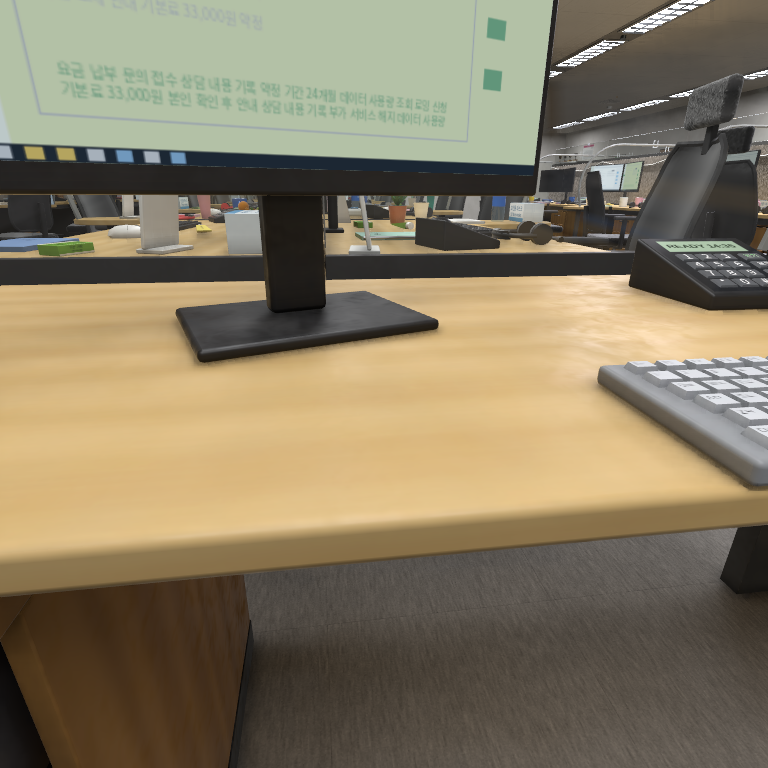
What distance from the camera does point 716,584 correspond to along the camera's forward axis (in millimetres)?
1107

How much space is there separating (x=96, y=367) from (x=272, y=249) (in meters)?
0.187

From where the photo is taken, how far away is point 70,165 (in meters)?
0.330

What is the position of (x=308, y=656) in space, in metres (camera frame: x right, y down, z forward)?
(-0.149, 0.536, 0.929)

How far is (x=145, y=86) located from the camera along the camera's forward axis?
13.16 inches

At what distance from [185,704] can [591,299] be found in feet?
2.226

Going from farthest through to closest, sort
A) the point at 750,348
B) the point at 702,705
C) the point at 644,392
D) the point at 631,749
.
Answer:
the point at 702,705 → the point at 631,749 → the point at 750,348 → the point at 644,392

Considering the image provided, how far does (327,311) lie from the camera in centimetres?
49.5

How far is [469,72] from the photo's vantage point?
443 millimetres

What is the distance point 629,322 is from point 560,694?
72.7 cm

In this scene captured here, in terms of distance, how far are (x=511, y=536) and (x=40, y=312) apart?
0.569 m

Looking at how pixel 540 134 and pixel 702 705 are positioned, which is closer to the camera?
pixel 540 134

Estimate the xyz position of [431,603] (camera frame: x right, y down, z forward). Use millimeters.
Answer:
(106, 489, 1050)

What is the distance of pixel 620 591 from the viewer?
1.086 metres

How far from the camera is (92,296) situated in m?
0.615

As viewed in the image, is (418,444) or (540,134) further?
(540,134)

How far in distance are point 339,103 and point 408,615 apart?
0.969m

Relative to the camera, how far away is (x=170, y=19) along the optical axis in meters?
0.328

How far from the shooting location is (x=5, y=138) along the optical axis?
30.9 cm

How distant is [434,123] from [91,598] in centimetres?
48.0

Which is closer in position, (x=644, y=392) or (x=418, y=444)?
(x=418, y=444)

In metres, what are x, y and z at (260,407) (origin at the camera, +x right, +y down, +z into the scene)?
(-0.079, 0.015, 0.302)

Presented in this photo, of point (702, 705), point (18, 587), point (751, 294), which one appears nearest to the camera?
point (18, 587)
